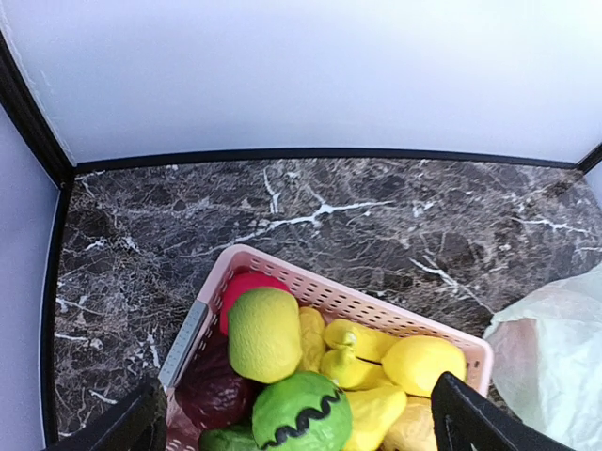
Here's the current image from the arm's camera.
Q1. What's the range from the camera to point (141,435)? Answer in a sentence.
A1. In camera coordinates, point (141,435) has a depth of 75 mm.

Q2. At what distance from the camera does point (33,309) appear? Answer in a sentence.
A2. From the lens, point (33,309) is about 313 mm away.

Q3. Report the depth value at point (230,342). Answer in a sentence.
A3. The camera sees point (230,342) at a depth of 208 mm.

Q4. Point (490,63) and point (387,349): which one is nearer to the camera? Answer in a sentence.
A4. From the camera's viewpoint, the closer of point (490,63) and point (387,349) is point (387,349).

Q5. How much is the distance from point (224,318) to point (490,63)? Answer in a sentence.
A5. The Euclidean distance from point (224,318) to point (490,63) measures 471 mm.

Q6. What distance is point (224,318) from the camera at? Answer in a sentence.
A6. Point (224,318) has a depth from the camera of 281 mm.

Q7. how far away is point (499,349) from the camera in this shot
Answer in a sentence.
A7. Point (499,349) sits 328 mm from the camera.

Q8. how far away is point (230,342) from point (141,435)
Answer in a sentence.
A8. The real-world distance between point (141,435) and point (230,342) is approximately 134 mm.

